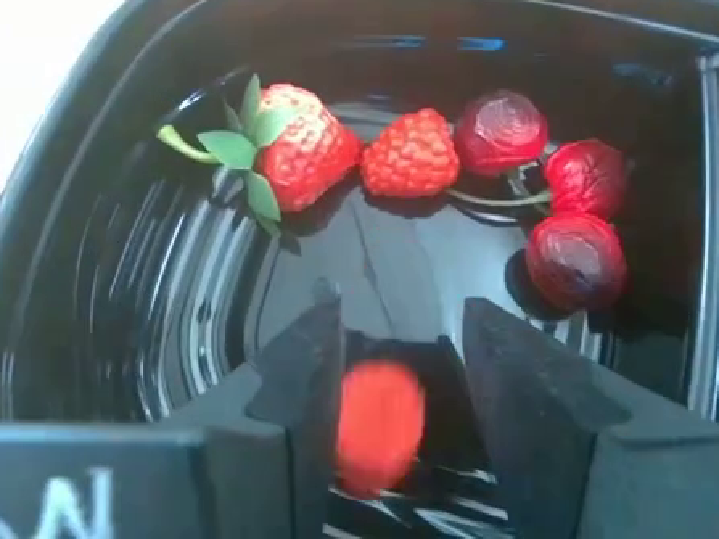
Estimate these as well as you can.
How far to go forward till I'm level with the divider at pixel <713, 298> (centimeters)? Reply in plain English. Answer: In the pointing direction, the distance still to close between the jaws and the divider at pixel <713, 298> is 0.6 cm.
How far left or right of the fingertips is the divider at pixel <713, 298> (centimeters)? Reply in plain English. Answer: With respect to the gripper tips, the lateral displacement of the divider at pixel <713, 298> is 6.7 cm to the right.
